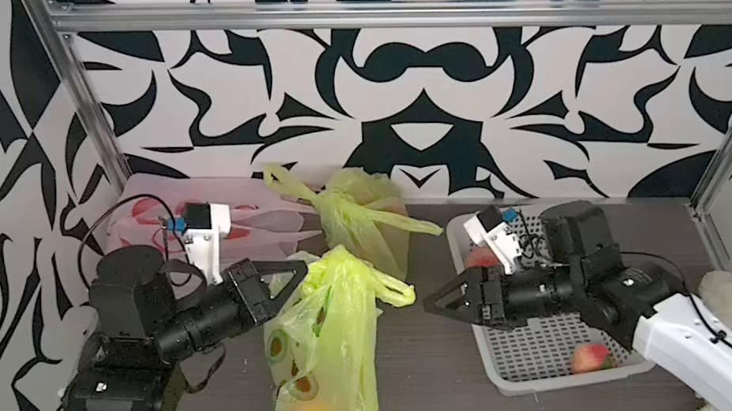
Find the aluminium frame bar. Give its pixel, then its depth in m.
(511, 13), 0.943 m
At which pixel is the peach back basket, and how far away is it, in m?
(587, 357), 0.930 m
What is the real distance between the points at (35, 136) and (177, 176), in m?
0.291
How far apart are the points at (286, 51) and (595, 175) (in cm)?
66.1
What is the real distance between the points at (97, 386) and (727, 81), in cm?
109.5
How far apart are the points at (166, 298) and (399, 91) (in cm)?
67.3
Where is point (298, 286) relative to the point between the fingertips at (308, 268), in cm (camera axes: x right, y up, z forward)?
-0.9, -1.9, -1.3
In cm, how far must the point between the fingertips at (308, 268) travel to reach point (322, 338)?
8.2
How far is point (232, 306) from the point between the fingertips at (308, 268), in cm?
10.8
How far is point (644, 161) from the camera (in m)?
1.201
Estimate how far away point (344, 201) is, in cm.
101.9
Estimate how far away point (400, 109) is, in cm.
110.1
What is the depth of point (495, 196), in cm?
126.5
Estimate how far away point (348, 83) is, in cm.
106.2
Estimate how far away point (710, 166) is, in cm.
120.4
